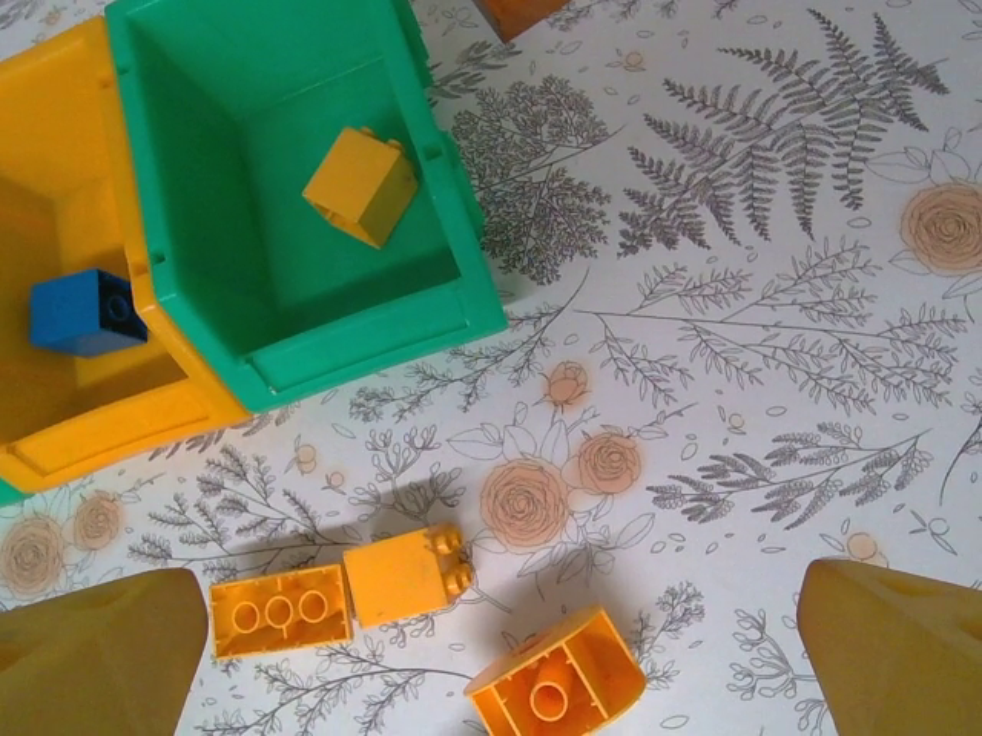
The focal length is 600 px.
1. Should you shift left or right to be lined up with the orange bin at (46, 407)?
Left
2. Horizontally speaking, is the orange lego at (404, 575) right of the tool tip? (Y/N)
N
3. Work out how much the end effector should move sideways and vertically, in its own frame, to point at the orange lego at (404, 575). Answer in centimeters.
Left by 3.7 centimeters, down by 10.4 centimeters
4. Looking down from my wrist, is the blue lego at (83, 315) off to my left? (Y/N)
Y
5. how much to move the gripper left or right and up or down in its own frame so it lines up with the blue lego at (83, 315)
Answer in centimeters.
Left by 19.7 centimeters, down by 2.6 centimeters
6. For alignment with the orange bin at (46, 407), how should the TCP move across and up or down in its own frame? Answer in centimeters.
Left by 22.1 centimeters, down by 6.9 centimeters
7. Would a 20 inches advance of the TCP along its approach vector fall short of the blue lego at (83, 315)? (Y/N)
N
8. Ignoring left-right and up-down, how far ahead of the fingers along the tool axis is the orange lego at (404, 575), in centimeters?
11.2 centimeters
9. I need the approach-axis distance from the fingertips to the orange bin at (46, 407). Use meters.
0.188 meters
